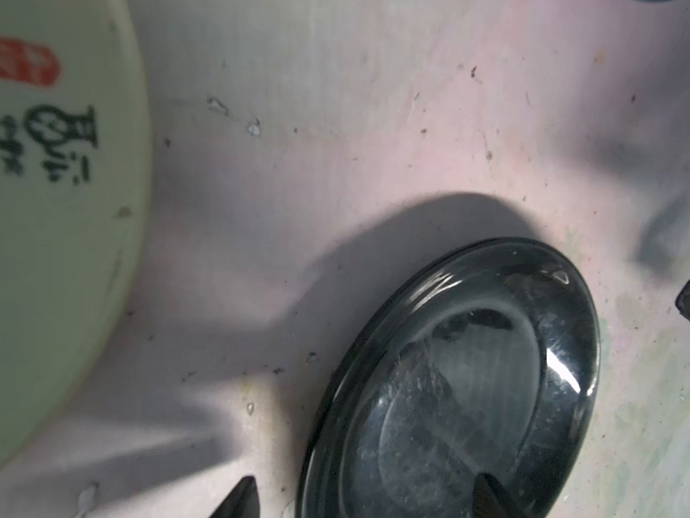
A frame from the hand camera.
The spot at pixel 624,275 is at a depth of 177 millimetres.
The scene depth at the spot at pixel 183,185 is 84 millimetres.
The distance from the spot at pixel 668,219 to the spot at pixel 183,185 is 248 millimetres.
Of the spot at pixel 553,436 and the spot at pixel 407,196, the one in front from the camera's view is the spot at pixel 407,196.
